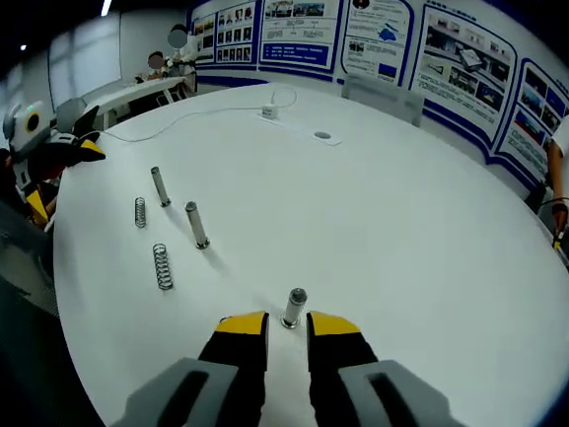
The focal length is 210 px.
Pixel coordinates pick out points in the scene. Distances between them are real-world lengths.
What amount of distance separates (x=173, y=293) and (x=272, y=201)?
0.557 ft

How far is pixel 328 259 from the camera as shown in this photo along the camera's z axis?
0.216 metres

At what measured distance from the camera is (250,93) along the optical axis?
0.817m

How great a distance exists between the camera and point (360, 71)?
166.0cm

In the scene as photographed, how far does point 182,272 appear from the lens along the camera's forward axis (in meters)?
0.188

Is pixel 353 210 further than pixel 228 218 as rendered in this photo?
Yes

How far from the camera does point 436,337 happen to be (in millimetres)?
143

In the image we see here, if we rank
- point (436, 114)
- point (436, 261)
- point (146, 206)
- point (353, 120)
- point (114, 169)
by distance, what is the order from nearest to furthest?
point (436, 261)
point (146, 206)
point (114, 169)
point (353, 120)
point (436, 114)

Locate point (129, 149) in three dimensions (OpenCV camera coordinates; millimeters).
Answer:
(-381, -158, 388)

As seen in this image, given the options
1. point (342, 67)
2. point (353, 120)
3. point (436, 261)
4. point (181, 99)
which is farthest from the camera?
point (181, 99)

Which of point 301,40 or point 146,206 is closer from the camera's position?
point 146,206

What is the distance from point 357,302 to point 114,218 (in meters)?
0.333

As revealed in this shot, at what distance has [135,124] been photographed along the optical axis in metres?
0.527

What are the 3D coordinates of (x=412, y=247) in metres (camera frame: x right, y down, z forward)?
(0.169, 0.044, 0.235)

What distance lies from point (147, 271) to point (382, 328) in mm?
245

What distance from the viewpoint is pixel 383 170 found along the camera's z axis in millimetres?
377

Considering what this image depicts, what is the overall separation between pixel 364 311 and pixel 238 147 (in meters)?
0.354

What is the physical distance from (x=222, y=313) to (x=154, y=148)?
40.1 cm

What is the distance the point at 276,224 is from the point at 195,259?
0.338ft

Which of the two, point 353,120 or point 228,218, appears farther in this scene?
point 353,120

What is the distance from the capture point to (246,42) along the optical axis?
226.9 cm

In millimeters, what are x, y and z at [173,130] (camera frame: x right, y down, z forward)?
(-294, -218, 459)

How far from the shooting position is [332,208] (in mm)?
278
